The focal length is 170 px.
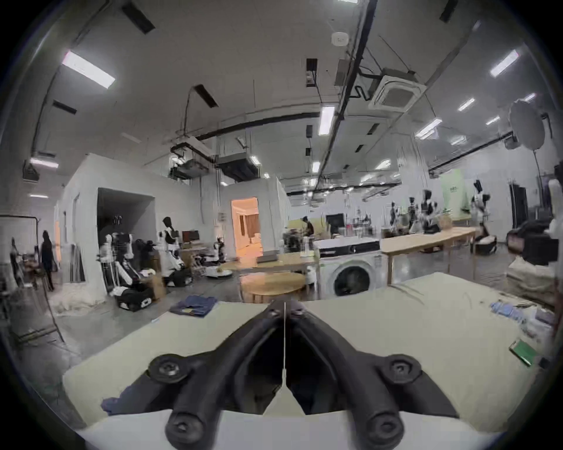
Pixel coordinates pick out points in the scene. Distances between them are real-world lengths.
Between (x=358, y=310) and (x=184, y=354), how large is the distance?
87.0 centimetres

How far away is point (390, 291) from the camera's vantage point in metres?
0.88

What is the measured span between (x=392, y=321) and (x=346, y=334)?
231 millimetres

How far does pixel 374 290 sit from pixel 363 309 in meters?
0.28

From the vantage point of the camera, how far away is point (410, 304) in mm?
654

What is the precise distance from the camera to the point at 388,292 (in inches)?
34.41

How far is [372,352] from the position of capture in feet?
1.41

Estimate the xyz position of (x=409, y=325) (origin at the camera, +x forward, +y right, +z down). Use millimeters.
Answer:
(490, 547, 430)

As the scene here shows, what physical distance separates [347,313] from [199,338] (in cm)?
76.2

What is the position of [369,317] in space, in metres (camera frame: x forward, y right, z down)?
(0.668, 0.428, 0.449)

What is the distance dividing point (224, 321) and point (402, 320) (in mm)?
932

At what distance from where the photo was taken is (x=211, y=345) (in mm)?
579

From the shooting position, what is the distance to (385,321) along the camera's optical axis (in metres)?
0.59

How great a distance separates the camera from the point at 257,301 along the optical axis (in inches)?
55.21

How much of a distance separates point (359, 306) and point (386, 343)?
35.4cm

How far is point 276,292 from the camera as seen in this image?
145.6 centimetres

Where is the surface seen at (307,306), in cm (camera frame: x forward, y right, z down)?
(93.2, 15.5, 48.9)

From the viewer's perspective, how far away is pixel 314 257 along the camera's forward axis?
5.227 feet
